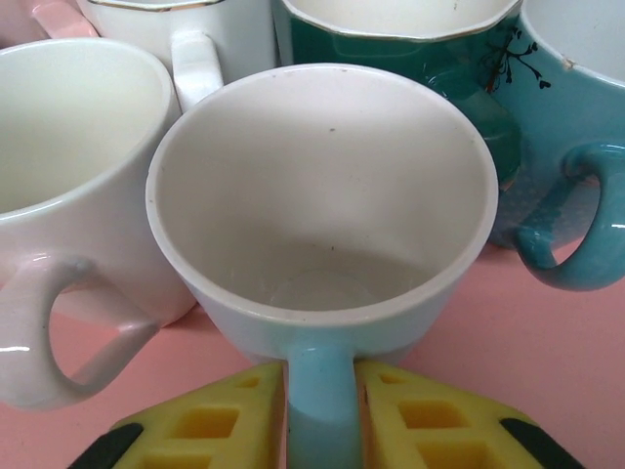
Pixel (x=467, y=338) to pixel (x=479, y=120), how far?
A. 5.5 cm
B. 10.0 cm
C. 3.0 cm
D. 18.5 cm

B

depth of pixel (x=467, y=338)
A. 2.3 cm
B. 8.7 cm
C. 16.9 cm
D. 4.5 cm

C

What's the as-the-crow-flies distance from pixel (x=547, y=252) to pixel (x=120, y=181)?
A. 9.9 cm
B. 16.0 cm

B

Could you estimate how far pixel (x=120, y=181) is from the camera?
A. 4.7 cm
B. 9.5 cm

B

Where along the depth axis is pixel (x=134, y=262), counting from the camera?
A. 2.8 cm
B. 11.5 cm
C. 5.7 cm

B

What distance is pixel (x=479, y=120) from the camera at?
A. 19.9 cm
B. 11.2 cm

B

